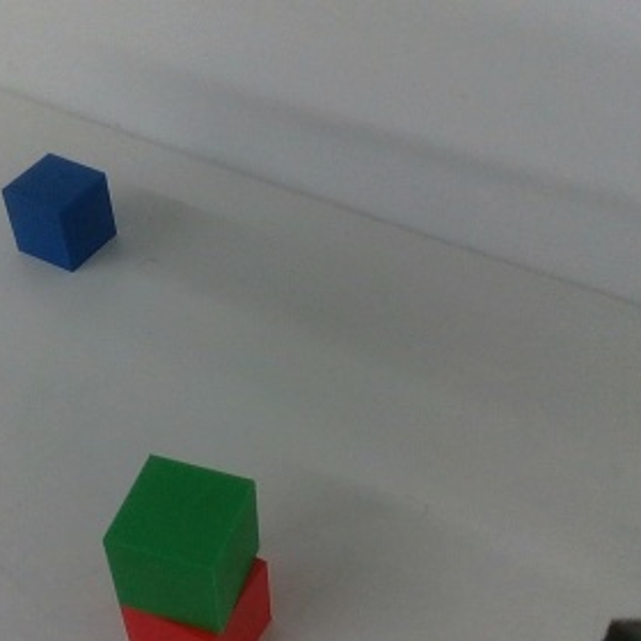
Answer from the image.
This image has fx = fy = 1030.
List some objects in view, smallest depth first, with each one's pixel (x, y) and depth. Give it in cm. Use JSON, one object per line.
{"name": "green cube", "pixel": [181, 545], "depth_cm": 41.4}
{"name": "blue cube", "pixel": [60, 209], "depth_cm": 67.5}

